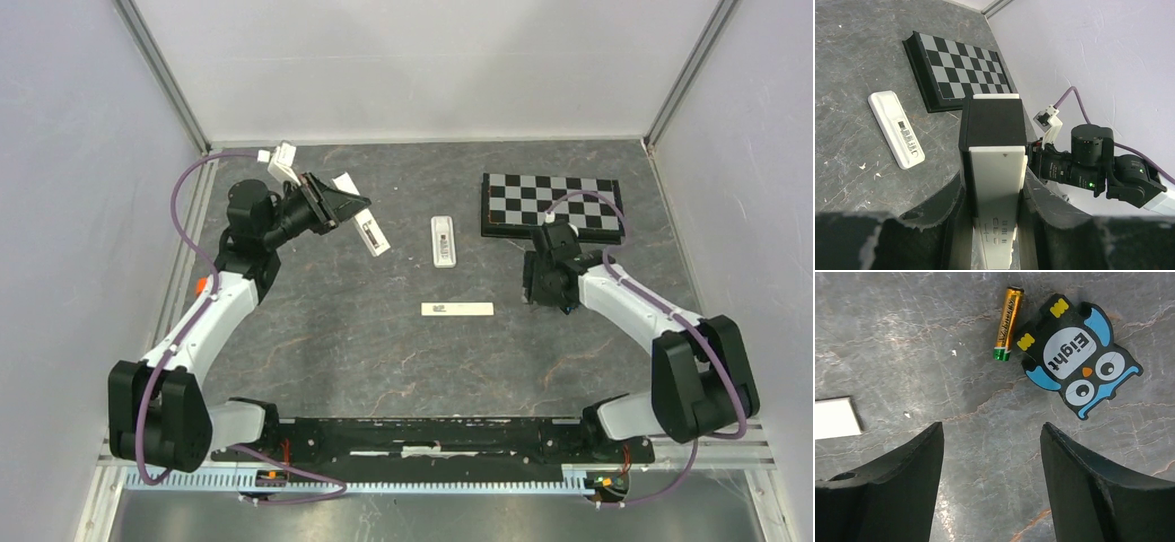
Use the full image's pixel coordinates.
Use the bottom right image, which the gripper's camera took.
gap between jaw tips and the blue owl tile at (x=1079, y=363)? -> From the fingertips, the distance to the blue owl tile at (x=1079, y=363) comes to 0.062m.
